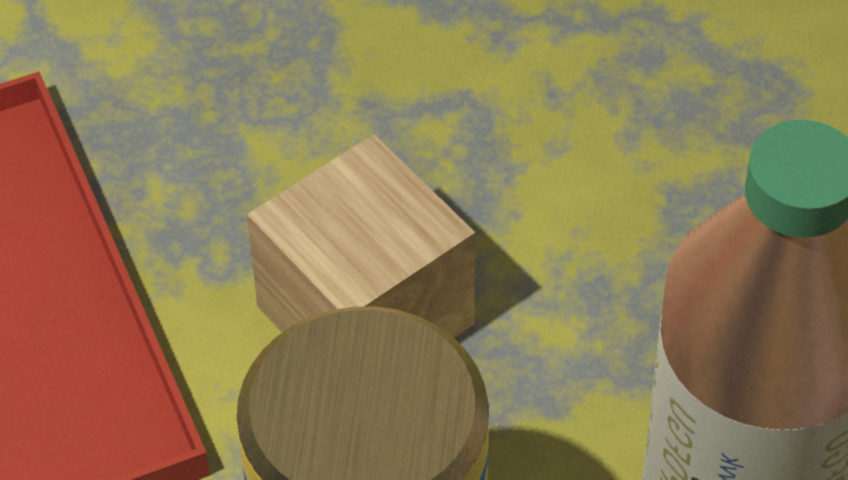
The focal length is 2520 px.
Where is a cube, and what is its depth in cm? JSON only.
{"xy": [362, 244], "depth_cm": 83.8}
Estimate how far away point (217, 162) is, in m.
0.93
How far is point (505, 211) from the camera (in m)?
0.91
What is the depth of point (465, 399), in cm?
73.6
